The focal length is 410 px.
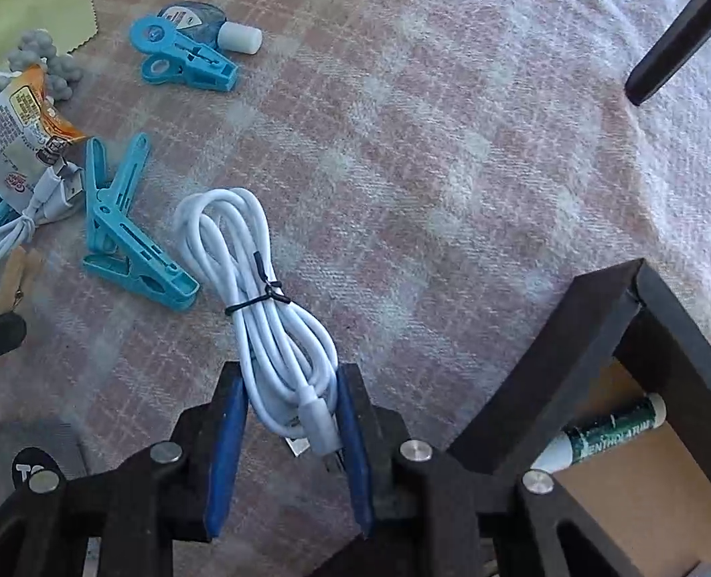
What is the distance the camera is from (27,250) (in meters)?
0.162

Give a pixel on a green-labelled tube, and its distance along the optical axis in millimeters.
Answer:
(611, 434), 148 millimeters

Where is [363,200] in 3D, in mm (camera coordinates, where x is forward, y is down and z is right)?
(164, -35, 4)

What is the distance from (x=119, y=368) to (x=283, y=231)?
0.316ft

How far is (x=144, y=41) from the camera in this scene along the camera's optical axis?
14.2 cm

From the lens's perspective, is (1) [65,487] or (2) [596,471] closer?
(1) [65,487]

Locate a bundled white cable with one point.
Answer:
(263, 290)

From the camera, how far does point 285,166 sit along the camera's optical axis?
0.165m

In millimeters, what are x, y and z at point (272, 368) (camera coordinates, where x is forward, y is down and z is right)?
(106, 21, -21)

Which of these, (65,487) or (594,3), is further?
(594,3)

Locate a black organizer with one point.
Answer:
[691,357]

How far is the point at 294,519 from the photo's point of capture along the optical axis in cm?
15.5

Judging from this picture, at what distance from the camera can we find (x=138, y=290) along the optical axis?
0.498 feet

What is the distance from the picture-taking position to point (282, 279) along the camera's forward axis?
16.2 centimetres

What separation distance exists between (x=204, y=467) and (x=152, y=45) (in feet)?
0.564

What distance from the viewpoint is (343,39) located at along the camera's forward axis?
170 mm

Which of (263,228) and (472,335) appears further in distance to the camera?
(472,335)

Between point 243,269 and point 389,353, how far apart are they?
0.072 meters

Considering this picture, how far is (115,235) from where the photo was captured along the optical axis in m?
0.144

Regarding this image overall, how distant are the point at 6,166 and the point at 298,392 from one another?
0.170m
